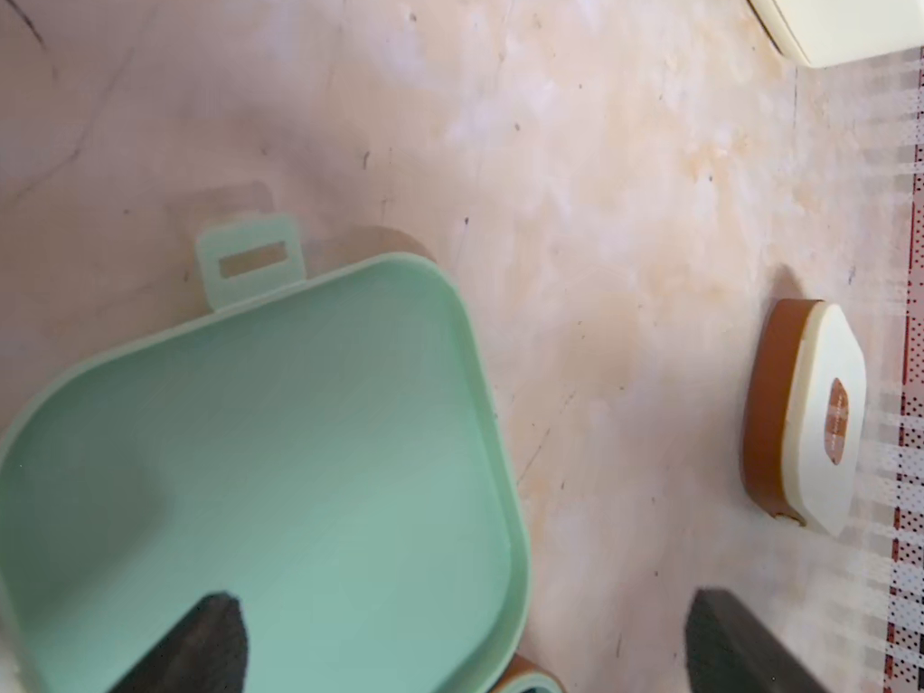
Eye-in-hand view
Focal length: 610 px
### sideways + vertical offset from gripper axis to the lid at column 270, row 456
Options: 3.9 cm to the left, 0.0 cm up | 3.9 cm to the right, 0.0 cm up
3.9 cm to the left, 0.0 cm up

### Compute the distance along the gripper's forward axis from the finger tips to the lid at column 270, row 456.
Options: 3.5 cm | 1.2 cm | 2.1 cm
3.5 cm

